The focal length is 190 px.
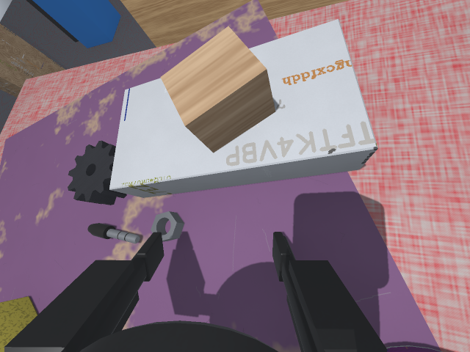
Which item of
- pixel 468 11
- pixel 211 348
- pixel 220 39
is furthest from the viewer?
pixel 468 11

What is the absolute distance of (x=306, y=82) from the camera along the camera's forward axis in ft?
0.36

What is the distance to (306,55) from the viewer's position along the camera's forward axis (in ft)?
0.38

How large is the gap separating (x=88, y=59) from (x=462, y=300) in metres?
2.69

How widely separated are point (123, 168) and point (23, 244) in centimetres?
16.6

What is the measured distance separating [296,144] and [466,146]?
0.10 meters

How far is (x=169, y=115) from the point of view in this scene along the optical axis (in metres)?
0.14

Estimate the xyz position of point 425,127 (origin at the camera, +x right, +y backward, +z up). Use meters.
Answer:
(0.112, -0.114, 0.028)

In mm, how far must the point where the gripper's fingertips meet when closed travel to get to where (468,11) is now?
219

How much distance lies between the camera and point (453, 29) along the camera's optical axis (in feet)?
0.41

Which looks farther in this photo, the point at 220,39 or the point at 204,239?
the point at 204,239

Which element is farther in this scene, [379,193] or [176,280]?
[176,280]

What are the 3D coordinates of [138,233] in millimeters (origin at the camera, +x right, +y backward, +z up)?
(-78, -156, -46)

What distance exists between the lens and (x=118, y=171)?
13.6cm

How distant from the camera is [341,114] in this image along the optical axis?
0.322 ft

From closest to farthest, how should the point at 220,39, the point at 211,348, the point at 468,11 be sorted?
1. the point at 211,348
2. the point at 220,39
3. the point at 468,11

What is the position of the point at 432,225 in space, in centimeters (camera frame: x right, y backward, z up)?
(10.3, -10.1, -2.5)

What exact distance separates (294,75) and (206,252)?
0.13 metres

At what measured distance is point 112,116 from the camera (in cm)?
20.8

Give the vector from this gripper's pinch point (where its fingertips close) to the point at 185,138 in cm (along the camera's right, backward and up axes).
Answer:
(-2.1, -0.8, 6.6)

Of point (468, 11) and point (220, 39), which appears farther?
point (468, 11)

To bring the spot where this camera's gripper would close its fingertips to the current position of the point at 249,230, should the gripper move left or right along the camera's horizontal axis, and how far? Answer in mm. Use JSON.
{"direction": "right", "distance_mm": 20}

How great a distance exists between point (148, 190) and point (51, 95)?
0.826ft

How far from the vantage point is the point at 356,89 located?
99mm

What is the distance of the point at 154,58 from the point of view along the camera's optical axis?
0.21 metres

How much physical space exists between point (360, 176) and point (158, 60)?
22.4 centimetres

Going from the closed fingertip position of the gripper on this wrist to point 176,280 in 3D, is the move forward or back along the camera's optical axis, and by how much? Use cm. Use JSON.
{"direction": "forward", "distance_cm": 1.8}
